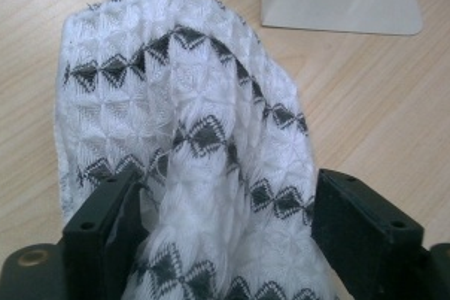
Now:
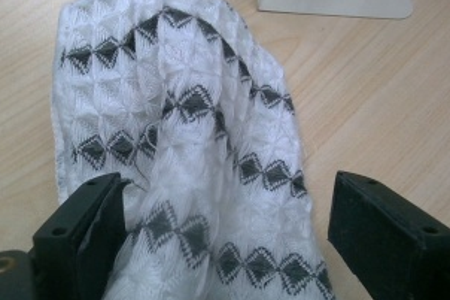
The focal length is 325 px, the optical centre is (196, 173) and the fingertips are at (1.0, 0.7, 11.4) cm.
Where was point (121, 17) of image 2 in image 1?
[129, 33]
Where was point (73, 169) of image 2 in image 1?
[79, 194]
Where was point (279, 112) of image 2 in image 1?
[292, 134]
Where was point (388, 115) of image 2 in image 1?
[399, 141]
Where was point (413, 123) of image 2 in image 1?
[425, 150]
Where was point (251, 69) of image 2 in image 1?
[263, 88]
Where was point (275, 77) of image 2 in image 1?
[288, 95]
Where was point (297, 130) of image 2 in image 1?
[310, 153]
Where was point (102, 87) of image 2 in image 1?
[109, 108]
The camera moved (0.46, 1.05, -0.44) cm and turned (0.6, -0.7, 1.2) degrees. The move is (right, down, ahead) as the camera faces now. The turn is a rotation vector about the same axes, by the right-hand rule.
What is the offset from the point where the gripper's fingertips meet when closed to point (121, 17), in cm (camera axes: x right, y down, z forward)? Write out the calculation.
Match in image 1: (129, 33)
Lens distortion: small
With the camera's turn undone = (129, 33) rotated by (-0.6, 0.7, -1.2) degrees = (131, 39)
Shift in y = 39 - 17 = 22 px
Pixels from centre = 39 - 173 = -134 px
Depth = (focal length × move down - pixels from centre × move ahead) / shift = (325 × 1.05 - (-134) × (-0.44)) / 22 = (341.25 - 58.96) / 22 = 282.29 / 22 = 12.8 cm
Right of the camera = (x - centre x) × depth / focal length = (121 - 196) × 12.8 / 325 = -3.0 cm
Down from the camera = (y - centre y) × depth / focal length = (17 - 173) × 12.8 / 325 = -6.1 cm
From the fingertips = (right, down, depth) - fingertips = (-3.0, -6.1, 12.8) - (1.0, 0.7, 11.4) = (-4.0, -6.8, 1.4) cm
Between the fingers? no
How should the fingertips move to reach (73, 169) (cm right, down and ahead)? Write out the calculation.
Match in image 1: (79, 194)
Lens distortion: small
With the camera's turn undone = (79, 194) rotated by (-0.6, 0.7, -1.2) degrees = (84, 200)
Shift in y = 200 - 169 = 31 px
Pixels from centre = 200 - 173 = 27 px
Depth = (focal length × move down - pixels from centre × move ahead) / shift = (325 × 1.05 - 27 × (-0.44)) / 31 = (341.25 - (-11.88)) / 31 = 353.13 / 31 = 11.4 cm
Right of the camera = (x - centre x) × depth / focal length = (73 - 196) × 11.4 / 325 = -4.3 cm
Down from the camera = (y - centre y) × depth / focal length = (169 - 173) × 11.4 / 325 = -0.1 cm
From the fingertips = (right, down, depth) - fingertips = (-4.3, -0.1, 11.4) - (1.0, 0.7, 11.4) = (-5.3, -0.8, 0.0) cm
Between the fingers? no
